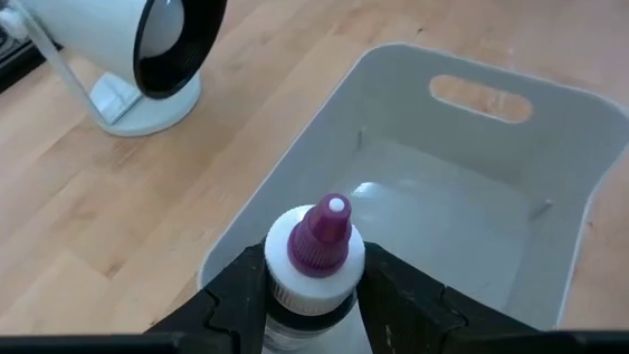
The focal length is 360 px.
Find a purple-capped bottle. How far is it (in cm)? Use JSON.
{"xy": [314, 251], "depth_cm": 8.3}
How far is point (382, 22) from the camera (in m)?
0.371
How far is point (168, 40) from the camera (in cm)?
25.7
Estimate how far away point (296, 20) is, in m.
0.389
